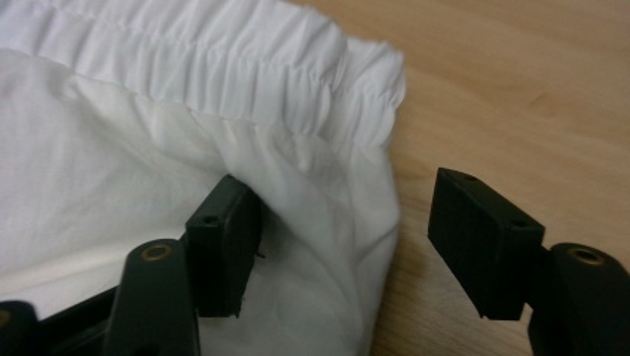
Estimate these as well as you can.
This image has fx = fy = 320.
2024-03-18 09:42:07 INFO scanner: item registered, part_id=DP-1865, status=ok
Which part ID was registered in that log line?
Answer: The registered part ID was DP-1865.
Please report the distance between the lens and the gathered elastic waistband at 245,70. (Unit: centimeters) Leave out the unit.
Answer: 12.5
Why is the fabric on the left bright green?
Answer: The fabric isn't green; it's white.
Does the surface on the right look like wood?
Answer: Yes, it has a wood look.
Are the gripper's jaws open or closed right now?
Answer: The gripper is open, with a clear gap between its two jaws.
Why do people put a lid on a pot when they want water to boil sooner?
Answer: A lid keeps heat and steam from escaping, so the water heats up faster.
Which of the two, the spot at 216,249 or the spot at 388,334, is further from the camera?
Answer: spot at 388,334
